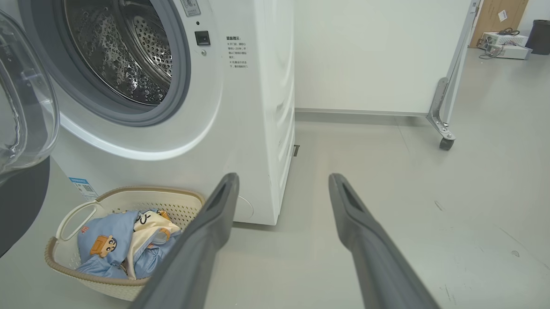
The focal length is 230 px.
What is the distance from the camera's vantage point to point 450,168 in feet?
2.65

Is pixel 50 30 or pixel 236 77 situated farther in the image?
pixel 50 30

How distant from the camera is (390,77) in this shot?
0.94 meters

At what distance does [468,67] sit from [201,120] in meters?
2.26

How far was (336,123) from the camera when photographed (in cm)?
112.9

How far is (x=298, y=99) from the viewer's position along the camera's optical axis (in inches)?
41.22

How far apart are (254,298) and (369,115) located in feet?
3.34

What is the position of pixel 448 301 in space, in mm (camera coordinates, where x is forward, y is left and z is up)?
(441, -358, -302)

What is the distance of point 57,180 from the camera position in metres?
0.85

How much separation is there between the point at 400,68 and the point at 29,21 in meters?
1.06

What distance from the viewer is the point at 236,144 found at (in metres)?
0.46

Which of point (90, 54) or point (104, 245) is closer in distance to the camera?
point (104, 245)

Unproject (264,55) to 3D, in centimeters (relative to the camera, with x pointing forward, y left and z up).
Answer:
(38.3, 1.9, 15.7)

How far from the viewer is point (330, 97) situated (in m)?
1.02

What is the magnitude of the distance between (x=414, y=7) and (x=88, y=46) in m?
0.97

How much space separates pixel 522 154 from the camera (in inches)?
33.67

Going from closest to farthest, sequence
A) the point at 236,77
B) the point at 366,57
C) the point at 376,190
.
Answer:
the point at 236,77, the point at 376,190, the point at 366,57

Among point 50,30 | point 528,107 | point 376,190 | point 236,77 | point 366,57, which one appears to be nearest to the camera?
point 236,77

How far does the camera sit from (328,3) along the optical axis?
845 millimetres

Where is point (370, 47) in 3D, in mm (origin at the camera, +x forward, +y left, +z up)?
(897, -354, 399)

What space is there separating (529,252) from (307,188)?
582 millimetres

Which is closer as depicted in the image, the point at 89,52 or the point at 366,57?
the point at 89,52

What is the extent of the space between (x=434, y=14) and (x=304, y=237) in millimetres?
862
